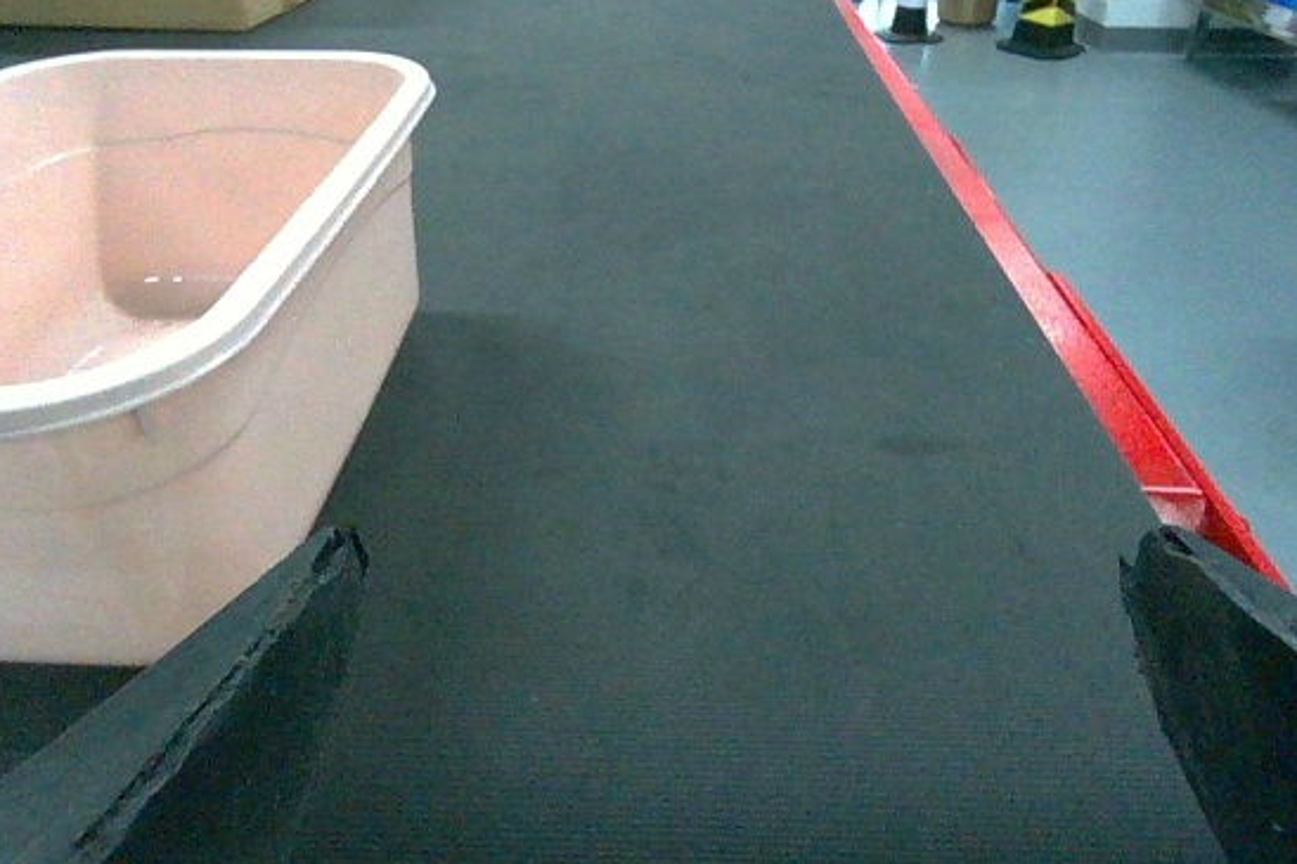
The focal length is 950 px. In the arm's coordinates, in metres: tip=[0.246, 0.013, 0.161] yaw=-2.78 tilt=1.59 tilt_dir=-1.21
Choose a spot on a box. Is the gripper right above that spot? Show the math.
Box: pixel (119, 465)
Spot straight below the gripper: below the image
Gap right in the image ≈ -0.163 m
Gap up in the image ≈ 0.140 m
Image right, in the arm's axes = (cos(yaw), sin(yaw)) = (cos(-2.78), sin(-2.78)) = (-0.935, -0.354)
Image up, in the arm's axes = (-sin(yaw), cos(yaw)) = (0.354, -0.935)
Move = gap right × image right + gap up × image up = -0.163 × (-0.935, -0.354) + 0.140 × (0.354, -0.935) = (0.202, -0.073) m
Goal = tip + move = (0.246, 0.013) + (0.202, -0.073) = (0.448, -0.060) m
Distance to move = √(0.202² + (-0.073)²) = 0.215 m
Lined up (within 0.02 m)? 0.215 ≥ 0.02, so no
